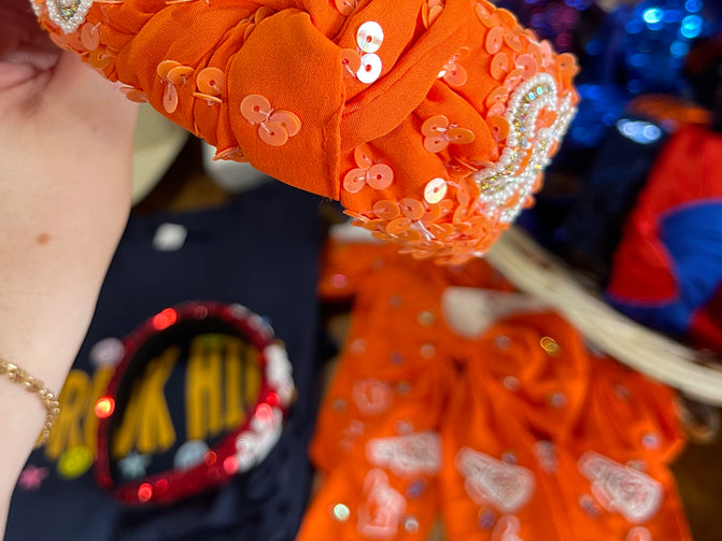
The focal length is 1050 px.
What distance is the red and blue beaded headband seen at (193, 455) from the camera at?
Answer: Approximately 53 cm.
